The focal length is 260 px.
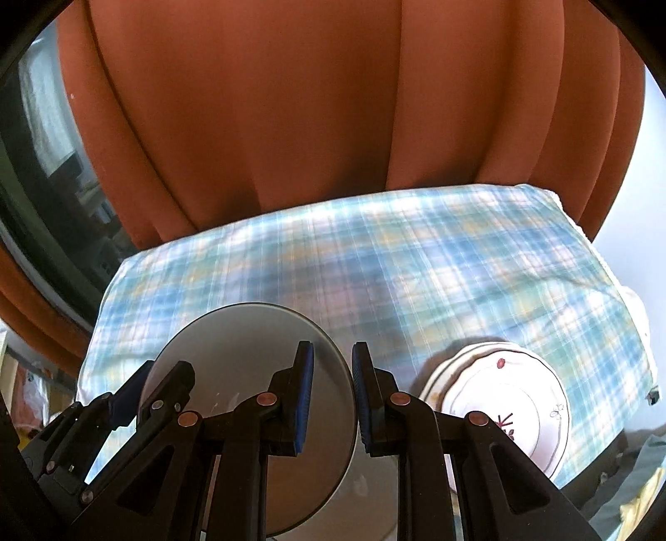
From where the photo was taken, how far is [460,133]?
1.329ft

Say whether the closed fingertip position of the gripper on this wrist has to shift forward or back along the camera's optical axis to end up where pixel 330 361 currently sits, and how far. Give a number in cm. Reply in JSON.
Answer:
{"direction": "back", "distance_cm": 1.9}

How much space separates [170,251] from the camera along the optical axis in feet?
1.580

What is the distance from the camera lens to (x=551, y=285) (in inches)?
12.95

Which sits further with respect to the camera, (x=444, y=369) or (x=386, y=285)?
(x=386, y=285)

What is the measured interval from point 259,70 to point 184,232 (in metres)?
0.377

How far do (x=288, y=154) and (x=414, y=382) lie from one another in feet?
1.390

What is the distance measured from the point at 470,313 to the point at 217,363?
331 millimetres

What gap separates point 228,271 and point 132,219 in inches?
12.45

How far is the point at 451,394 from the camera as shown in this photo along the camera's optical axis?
0.726 feet

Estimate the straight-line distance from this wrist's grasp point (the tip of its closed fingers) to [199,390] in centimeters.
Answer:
8.7

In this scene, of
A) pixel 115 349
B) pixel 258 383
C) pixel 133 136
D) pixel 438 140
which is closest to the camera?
pixel 258 383

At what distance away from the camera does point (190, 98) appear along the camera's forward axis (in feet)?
0.915

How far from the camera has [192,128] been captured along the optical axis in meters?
0.327

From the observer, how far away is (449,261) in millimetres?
394

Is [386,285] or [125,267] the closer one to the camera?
[386,285]

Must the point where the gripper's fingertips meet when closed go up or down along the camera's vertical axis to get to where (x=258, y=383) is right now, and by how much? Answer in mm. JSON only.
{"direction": "down", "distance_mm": 21}

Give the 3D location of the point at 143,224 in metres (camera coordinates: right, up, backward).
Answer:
(-0.442, 0.142, -0.473)

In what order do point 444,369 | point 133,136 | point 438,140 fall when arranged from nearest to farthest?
point 444,369 < point 133,136 < point 438,140

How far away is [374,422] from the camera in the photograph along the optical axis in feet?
0.230

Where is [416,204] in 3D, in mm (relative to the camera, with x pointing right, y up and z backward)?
(173, 164, -485)

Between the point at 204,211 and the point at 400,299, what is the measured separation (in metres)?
0.428

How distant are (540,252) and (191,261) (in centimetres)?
70.2

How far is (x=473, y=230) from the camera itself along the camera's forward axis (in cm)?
43.5

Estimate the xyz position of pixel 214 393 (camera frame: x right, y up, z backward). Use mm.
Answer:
(-72, -66, -135)

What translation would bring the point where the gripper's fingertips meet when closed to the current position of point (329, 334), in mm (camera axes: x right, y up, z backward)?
(-4, -29, -209)
